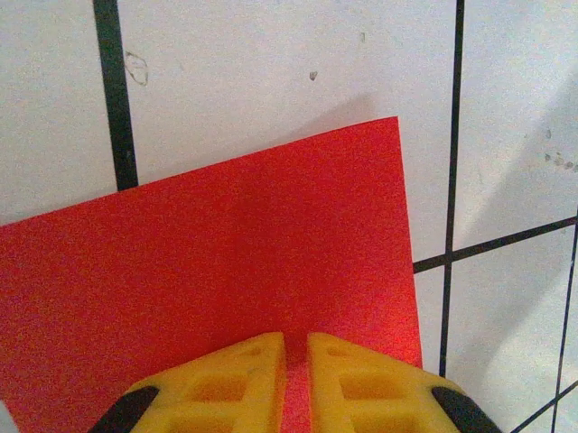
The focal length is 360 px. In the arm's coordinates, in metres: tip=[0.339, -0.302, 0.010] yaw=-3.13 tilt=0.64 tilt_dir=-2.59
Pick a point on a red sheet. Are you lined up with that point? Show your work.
Red sheet: pixel (135, 281)
Spot straight below the gripper: (292, 348)
Offset right in the picture ≈ -0.037 m
Offset up in the picture ≈ 0.025 m
Picture right, in the arm's axes = (cos(yaw), sin(yaw)) = (cos(-3.13), sin(-3.13)) = (-1.000, -0.012)
Picture up, in the arm's axes = (-sin(yaw), cos(yaw)) = (0.012, -1.000)
Move = offset right × picture right + offset up × picture up = -0.037 × (-1.000, -0.012) + 0.025 × (0.012, -1.000) = (0.037, -0.025) m
Target = tip + move = (0.339, -0.302) + (0.037, -0.025) = (0.376, -0.327) m
Distance to move = √(0.037² + (-0.025)²) = 0.045 m
Lined up (within 0.02 m)? 0.045 ≥ 0.02, so no
